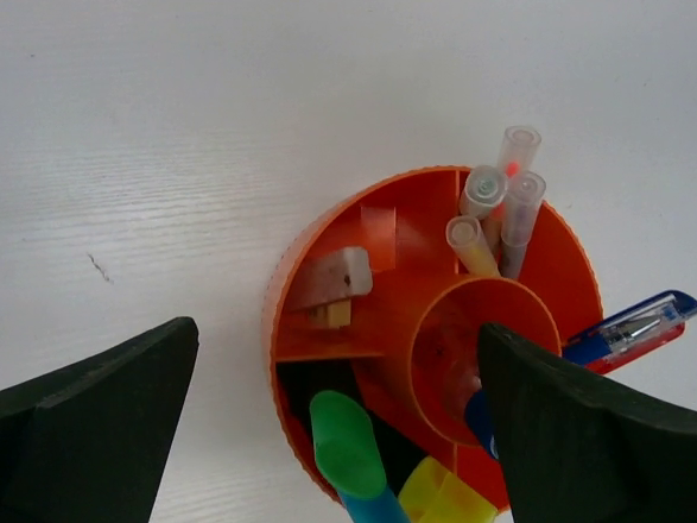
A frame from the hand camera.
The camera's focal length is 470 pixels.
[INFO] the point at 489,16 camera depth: 295 millimeters
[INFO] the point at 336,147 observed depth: 269 millimeters
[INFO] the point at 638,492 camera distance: 65 millimeters
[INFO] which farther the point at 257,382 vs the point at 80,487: The point at 257,382
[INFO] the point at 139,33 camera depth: 241 millimeters
